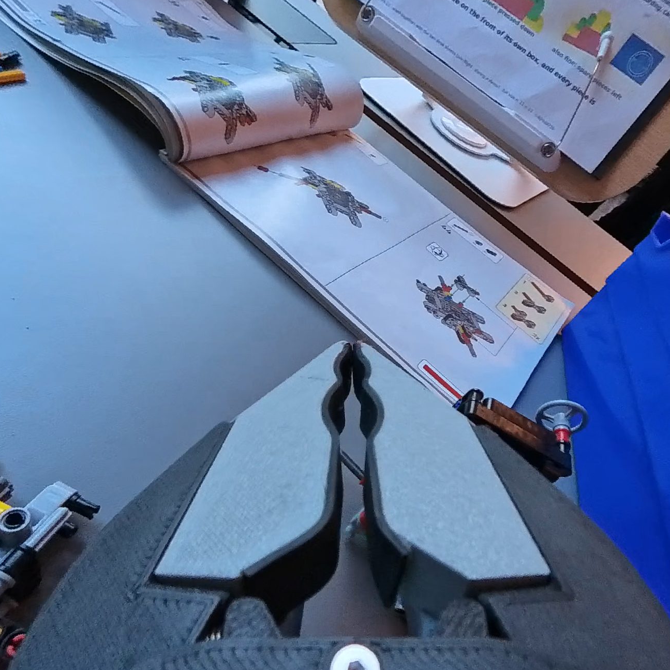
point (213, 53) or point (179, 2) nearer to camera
Point (213, 53)
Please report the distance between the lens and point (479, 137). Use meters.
0.513 m
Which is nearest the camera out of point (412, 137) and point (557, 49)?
Point (557, 49)
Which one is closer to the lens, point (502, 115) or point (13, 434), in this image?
Point (13, 434)
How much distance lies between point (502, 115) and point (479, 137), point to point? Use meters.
0.159 m
